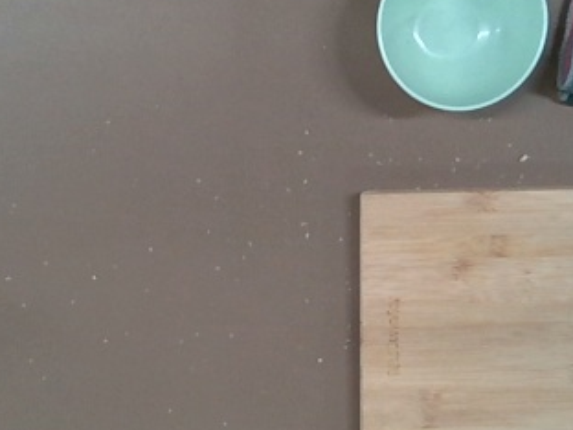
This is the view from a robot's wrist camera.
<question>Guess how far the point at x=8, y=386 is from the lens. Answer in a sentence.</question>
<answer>The point at x=8, y=386 sits about 0.625 metres away.</answer>
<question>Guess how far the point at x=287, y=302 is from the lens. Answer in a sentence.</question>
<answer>The point at x=287, y=302 sits about 0.601 metres away.</answer>
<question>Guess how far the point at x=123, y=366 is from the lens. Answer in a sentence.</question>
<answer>The point at x=123, y=366 sits about 0.618 metres away.</answer>
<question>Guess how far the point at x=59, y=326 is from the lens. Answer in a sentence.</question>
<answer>The point at x=59, y=326 sits about 0.612 metres away.</answer>
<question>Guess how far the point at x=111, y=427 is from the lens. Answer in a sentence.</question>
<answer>The point at x=111, y=427 sits about 0.631 metres away.</answer>
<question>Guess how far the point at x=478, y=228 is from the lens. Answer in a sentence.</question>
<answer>The point at x=478, y=228 sits about 0.570 metres away.</answer>
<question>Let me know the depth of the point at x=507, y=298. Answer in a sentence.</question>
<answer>The depth is 0.581 metres.</answer>
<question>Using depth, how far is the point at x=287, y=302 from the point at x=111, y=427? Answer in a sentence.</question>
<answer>The distance is about 0.197 metres.</answer>
